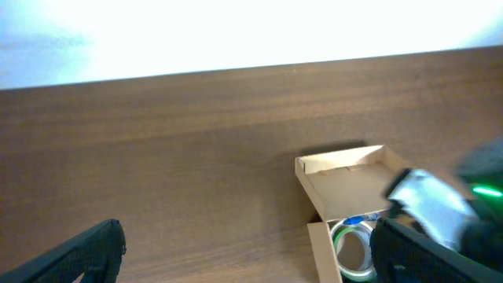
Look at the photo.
**How far does the arm still need to advance before the fingertips are even with the tape roll?
A. 16 inches
B. 11 inches
C. 8 inches**
B. 11 inches

**Is the tape roll left or right of the gripper, and by how much?
A. right 6 inches
B. left 6 inches**
A. right 6 inches

